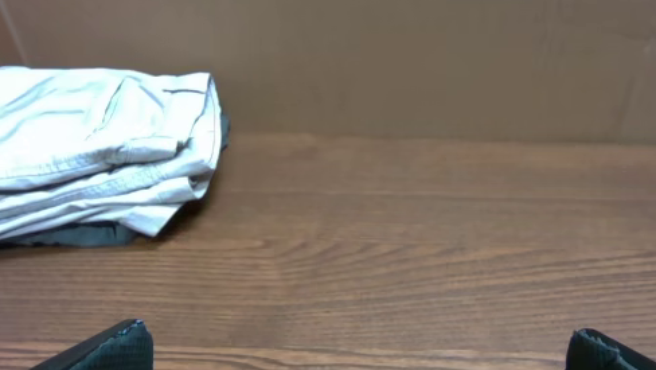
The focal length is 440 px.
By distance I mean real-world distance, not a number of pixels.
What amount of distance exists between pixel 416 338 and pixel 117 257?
260mm

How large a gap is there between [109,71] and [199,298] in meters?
0.33

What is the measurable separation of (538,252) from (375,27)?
1.084 feet

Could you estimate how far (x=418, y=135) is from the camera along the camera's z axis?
24.15 inches

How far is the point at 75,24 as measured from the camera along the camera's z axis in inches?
22.53

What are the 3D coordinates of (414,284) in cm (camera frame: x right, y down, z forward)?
(7.1, 8.2, 35.4)

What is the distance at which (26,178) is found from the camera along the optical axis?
372mm

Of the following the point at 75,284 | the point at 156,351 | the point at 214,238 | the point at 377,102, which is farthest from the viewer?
the point at 377,102

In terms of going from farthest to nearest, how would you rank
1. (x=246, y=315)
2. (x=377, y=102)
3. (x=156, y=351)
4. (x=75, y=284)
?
1. (x=377, y=102)
2. (x=75, y=284)
3. (x=246, y=315)
4. (x=156, y=351)

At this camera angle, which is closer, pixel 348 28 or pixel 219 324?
pixel 219 324

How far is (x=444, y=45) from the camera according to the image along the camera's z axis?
0.55 meters

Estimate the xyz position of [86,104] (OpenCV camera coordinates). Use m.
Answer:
(-0.253, -0.085, 0.479)

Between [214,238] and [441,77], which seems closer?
[214,238]

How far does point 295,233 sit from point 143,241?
0.445ft

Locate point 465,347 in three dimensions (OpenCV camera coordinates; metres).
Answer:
(0.096, 0.114, 0.297)

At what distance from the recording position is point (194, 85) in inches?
21.29

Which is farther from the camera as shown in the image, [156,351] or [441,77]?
[441,77]

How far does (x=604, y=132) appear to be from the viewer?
0.59 meters

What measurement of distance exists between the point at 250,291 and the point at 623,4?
0.55 meters

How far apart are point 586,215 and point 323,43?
0.37 meters

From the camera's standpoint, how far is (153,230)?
1.265 feet

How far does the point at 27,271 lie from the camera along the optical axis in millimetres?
372

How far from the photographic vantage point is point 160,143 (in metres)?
0.41
